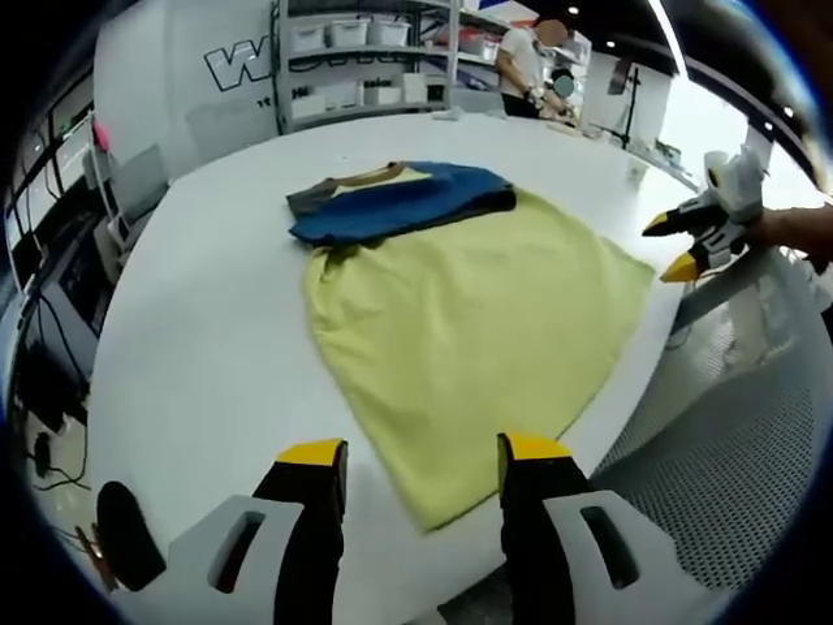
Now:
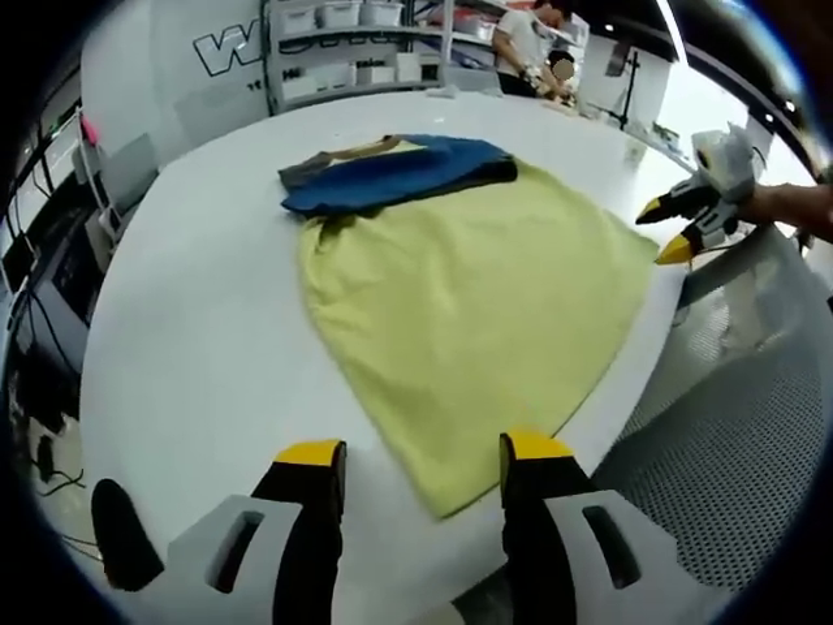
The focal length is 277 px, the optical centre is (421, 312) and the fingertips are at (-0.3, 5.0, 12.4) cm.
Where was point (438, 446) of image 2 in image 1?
[431, 464]
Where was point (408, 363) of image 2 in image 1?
[406, 389]
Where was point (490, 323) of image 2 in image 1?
[485, 351]
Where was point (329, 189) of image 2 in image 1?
[336, 218]
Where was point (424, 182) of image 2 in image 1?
[427, 212]
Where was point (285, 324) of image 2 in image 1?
[292, 348]
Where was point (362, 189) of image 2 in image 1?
[366, 219]
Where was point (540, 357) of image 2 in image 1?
[532, 382]
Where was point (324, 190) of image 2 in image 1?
[331, 219]
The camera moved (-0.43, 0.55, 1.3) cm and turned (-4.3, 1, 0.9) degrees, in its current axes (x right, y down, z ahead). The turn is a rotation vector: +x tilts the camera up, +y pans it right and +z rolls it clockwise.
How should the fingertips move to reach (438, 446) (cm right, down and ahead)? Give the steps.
Match in image 1: (431, 464)
Lens distortion: noticeable, but triangulation still works here
With the camera's turn undone = (431, 464) rotated by (4.3, -1, -0.9) degrees = (428, 438)
Disparity in x = 428 - 438 = -10 px
Pixels from centre = 428 - 421 = 7 px
Depth = (focal length * move right - pixels from centre * move ahead) / disparity = (277 * (-0.43) - 7 * 1.3) / (-10) = (-119.11 - 9.1) / (-10) = -128.21 / (-10) = 12.8 cm
Right of the camera ~ 0.8 cm
Down from the camera ~ 6.7 cm
From the fingertips = (right, down, depth) - fingertips = (0.8, 6.7, 12.8) - (-0.3, 5.0, 12.4) = (1.1, 1.7, 0.4) cm
If I closed now, would that point be between the fingertips? maybe
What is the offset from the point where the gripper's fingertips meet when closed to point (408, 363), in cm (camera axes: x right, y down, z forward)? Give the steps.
Match in image 1: (406, 389)
Lens distortion: small
With the camera's turn undone = (406, 389) rotated by (4.3, -1, -0.9) degrees = (402, 367)
Disparity in x = 402 - 408 = -6 px, too small to triangulate
Estimated depth ~ 15.4 cm
Right of the camera = (x - centre x) * depth / focal length = (408 - 421) * 15.4 / 277 = -0.7 cm
Down from the camera = (y - centre y) * depth / focal length = (363 - 312) * 15.4 / 277 = 2.8 cm
From the fingertips = (right, down, depth) - fingertips = (-0.7, 2.8, 15.4) - (-0.3, 5.0, 12.4) = (-0.4, -2.2, 3.0) cm
If I closed now, would that point be between the fingertips? no
